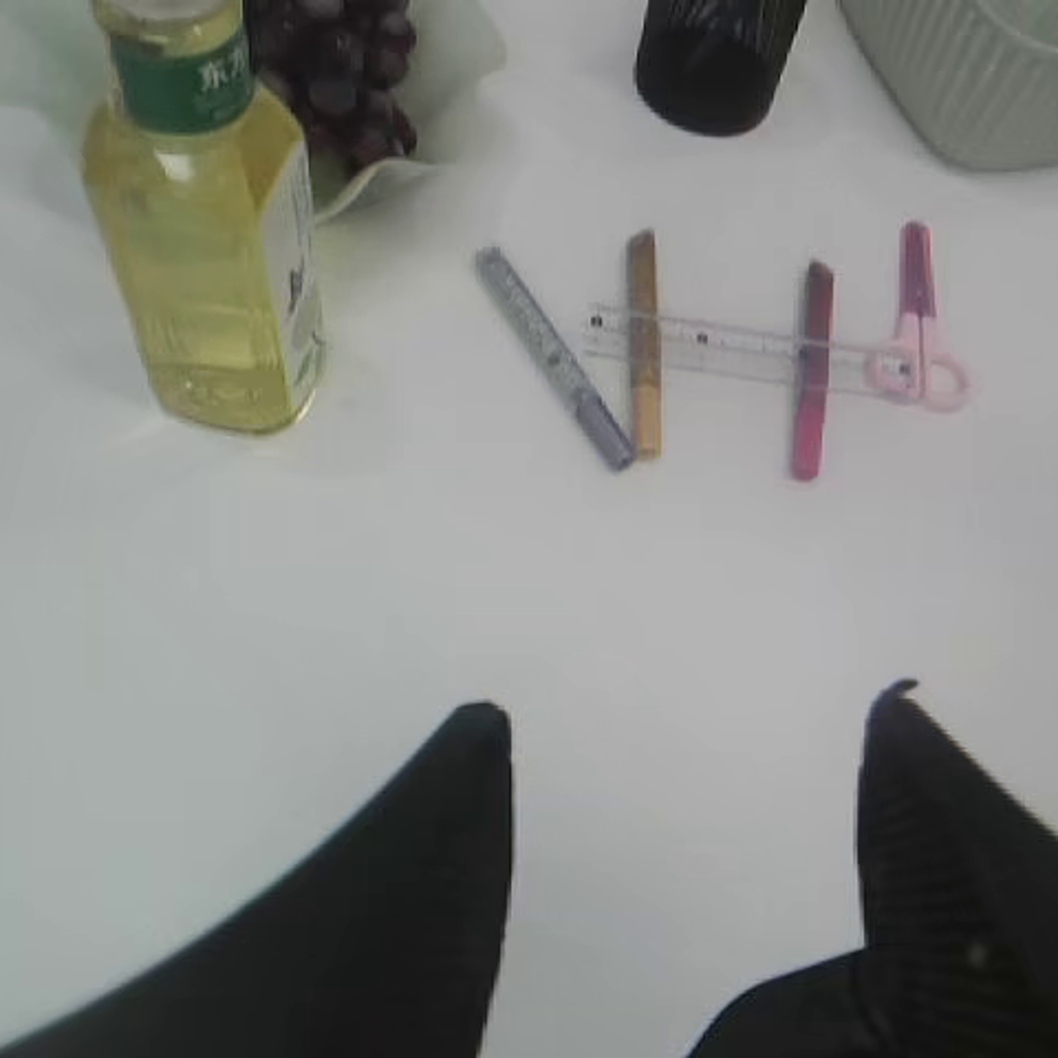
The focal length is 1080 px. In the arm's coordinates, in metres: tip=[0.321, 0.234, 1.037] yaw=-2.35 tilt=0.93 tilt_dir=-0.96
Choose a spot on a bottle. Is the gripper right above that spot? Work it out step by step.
Bottle: pixel (195, 155)
Spot straight below the gripper: (476, 1025)
Offset right in the image: about -0.119 m
Offset up in the image: about 0.224 m
Image right, in the arm's axes = (cos(yaw), sin(yaw)) = (cos(-2.35), sin(-2.35)) = (-0.703, -0.711)
Image up, in the arm's axes = (-sin(yaw), cos(yaw)) = (0.711, -0.703)
Move = offset right * image right + offset up * image up = -0.119 * (-0.703, -0.711) + 0.224 * (0.711, -0.703) = (0.243, -0.073) m
Goal = tip + move = (0.321, 0.234) + (0.243, -0.073) = (0.564, 0.161) m
Length of the move = sqrt(0.243^2 + (-0.073)^2) = 0.254 m
Lined up (within 0.02 m)? 0.254 >= 0.02, so no
